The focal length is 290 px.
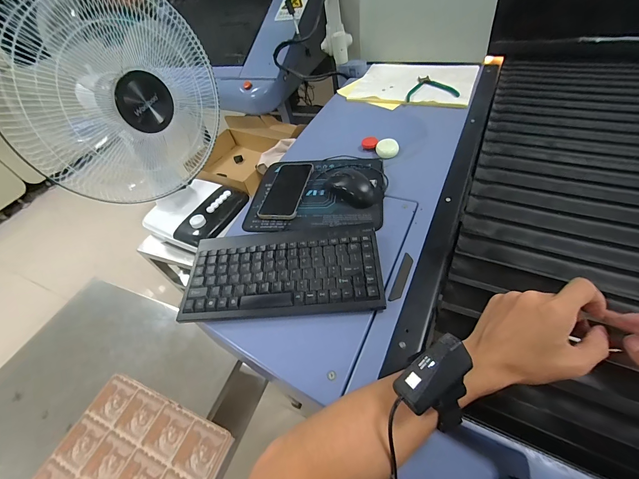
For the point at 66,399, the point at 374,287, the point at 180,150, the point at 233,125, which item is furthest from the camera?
the point at 233,125

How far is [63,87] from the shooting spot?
653 millimetres

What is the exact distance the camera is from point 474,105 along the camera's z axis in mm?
690

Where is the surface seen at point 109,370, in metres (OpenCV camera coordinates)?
(-0.512, 0.318, 0.705)

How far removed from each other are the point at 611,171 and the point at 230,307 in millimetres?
687

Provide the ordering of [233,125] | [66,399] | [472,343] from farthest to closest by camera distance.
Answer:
1. [233,125]
2. [66,399]
3. [472,343]

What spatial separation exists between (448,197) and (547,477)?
382 mm

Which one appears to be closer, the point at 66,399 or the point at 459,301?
the point at 459,301

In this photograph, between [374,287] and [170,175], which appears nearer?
[374,287]

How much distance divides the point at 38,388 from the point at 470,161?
111.0 centimetres

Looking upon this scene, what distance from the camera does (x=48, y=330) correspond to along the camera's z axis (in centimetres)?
79.1

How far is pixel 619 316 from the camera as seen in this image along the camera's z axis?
0.27 meters

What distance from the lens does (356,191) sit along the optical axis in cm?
52.6

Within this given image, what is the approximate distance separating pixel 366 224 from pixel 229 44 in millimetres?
1654

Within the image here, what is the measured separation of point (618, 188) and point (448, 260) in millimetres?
324

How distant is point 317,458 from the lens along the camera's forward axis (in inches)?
9.88

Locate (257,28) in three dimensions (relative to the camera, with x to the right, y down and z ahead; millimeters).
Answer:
(-325, -1104, 1513)

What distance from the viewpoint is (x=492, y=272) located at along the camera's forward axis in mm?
418

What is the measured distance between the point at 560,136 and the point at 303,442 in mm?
735

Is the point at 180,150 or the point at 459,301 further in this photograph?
the point at 180,150

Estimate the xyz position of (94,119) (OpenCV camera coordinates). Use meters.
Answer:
(-0.519, -0.278, 0.666)

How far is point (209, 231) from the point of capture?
0.91m

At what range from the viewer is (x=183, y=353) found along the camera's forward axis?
68.1 centimetres
